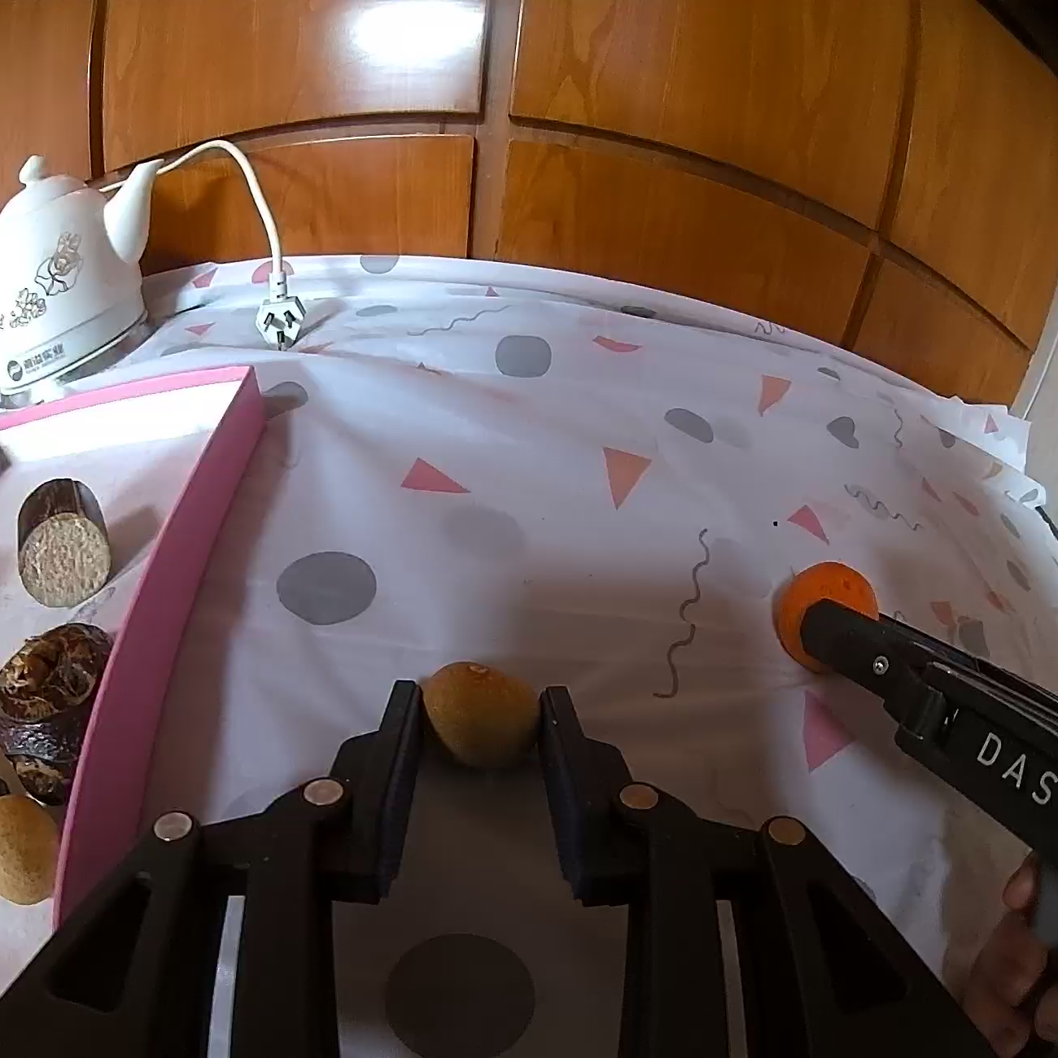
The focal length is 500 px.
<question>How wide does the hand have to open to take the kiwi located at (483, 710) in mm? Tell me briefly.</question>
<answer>Maybe 25 millimeters.</answer>
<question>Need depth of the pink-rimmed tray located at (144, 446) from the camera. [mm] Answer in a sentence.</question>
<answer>The camera is 193 millimeters from the pink-rimmed tray located at (144, 446).</answer>
